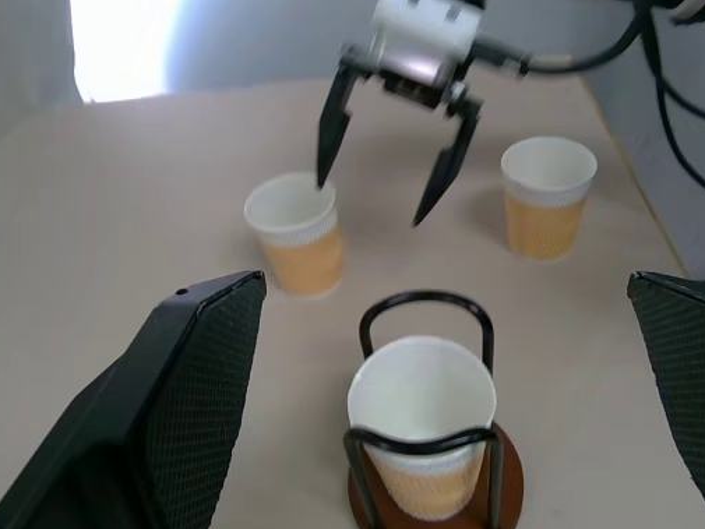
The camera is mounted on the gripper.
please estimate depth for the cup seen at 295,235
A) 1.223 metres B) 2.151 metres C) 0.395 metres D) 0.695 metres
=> C)
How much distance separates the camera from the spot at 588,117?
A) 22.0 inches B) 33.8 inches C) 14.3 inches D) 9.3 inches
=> A)
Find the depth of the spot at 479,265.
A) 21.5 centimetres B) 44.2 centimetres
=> B)
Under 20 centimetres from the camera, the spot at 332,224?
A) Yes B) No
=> B)
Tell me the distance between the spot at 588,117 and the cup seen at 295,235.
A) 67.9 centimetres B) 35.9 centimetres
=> B)
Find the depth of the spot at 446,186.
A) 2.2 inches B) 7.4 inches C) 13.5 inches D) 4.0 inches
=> C)
